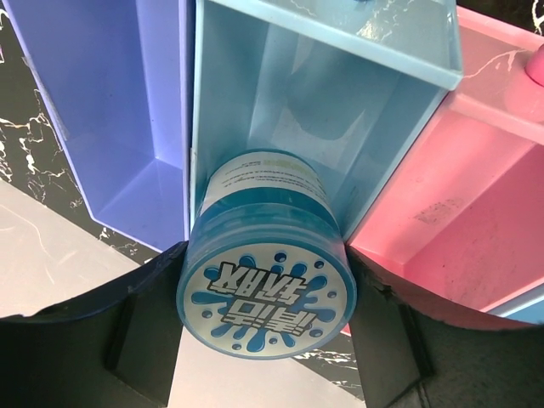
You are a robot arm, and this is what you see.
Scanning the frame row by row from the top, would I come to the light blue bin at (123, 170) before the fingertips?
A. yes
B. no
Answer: A. yes
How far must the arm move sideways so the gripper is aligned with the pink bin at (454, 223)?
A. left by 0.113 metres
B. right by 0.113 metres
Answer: B. right by 0.113 metres
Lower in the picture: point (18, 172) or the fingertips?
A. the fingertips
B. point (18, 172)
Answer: A. the fingertips
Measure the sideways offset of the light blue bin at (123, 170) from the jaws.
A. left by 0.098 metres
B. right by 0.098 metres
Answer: A. left by 0.098 metres
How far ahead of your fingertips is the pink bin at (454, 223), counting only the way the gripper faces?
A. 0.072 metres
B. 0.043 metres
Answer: B. 0.043 metres
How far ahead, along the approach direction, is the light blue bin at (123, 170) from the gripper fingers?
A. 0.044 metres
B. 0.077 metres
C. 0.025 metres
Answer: B. 0.077 metres
